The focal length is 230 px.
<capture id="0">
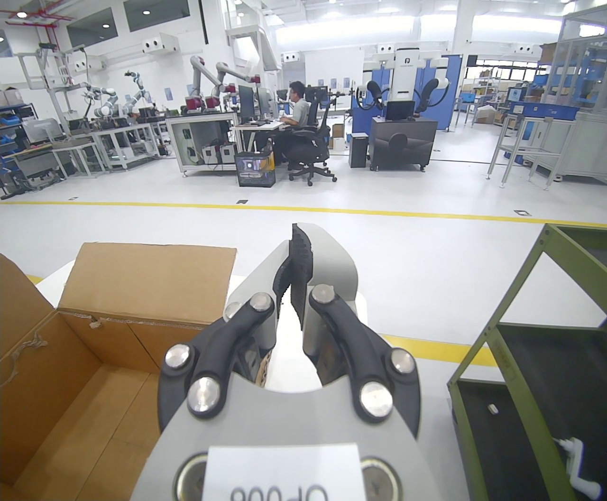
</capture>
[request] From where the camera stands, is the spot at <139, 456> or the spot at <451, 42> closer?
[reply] the spot at <139, 456>
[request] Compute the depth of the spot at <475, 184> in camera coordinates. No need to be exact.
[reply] ~268 cm
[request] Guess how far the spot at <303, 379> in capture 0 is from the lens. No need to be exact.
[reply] ~40 cm
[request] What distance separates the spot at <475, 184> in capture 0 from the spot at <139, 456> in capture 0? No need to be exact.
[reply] ~356 cm
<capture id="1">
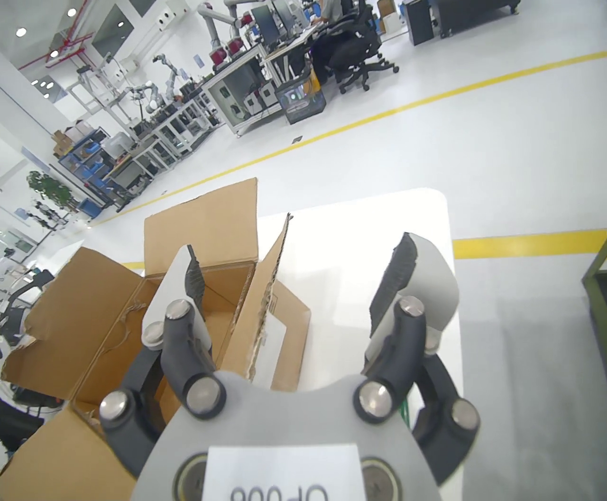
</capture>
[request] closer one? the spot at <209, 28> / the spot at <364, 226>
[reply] the spot at <364, 226>
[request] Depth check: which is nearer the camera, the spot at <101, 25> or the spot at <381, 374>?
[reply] the spot at <381, 374>
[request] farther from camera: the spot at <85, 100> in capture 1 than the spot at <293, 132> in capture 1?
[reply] yes
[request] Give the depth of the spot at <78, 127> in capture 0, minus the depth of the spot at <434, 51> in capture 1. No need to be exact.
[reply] 172 cm
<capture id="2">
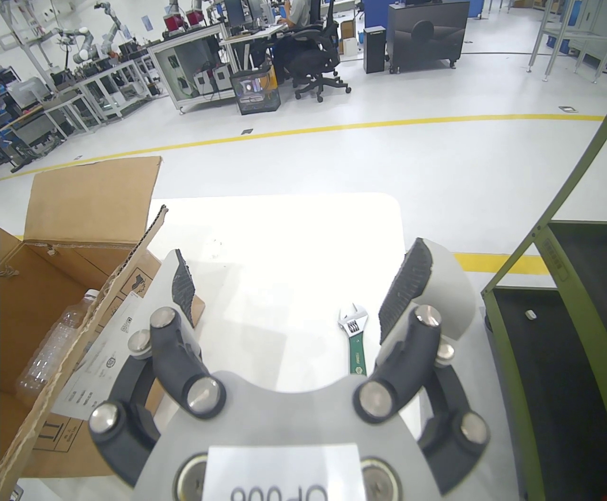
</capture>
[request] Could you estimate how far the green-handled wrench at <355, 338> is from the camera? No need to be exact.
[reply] ~30 cm
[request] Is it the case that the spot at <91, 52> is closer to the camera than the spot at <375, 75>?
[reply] no
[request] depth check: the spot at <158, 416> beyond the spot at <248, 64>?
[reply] no
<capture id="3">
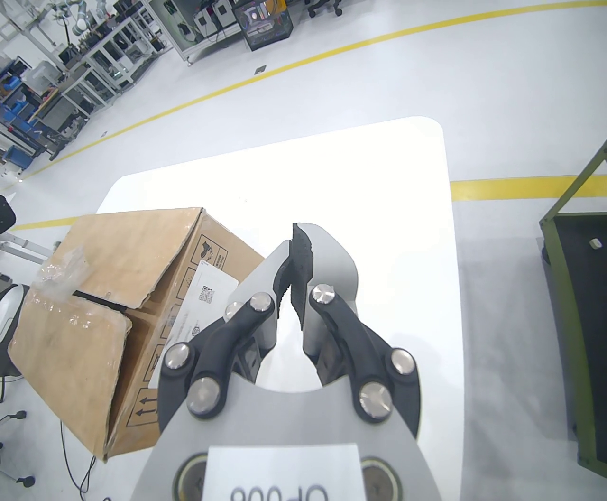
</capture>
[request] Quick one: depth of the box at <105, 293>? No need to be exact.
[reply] ~23 cm
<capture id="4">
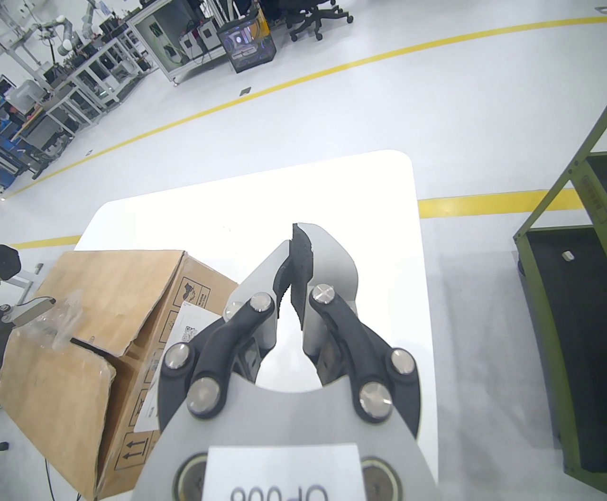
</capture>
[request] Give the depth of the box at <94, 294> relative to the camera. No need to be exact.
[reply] ~28 cm
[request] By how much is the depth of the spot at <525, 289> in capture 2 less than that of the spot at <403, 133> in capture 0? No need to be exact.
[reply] 223 cm
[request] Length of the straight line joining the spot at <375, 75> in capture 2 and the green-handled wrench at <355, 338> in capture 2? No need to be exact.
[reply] ~345 cm
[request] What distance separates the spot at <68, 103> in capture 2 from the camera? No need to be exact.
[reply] ~341 cm
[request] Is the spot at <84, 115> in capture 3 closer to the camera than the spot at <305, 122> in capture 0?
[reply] no
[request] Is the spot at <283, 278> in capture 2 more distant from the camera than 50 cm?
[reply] no
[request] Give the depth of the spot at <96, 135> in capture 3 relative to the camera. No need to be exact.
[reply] ~333 cm
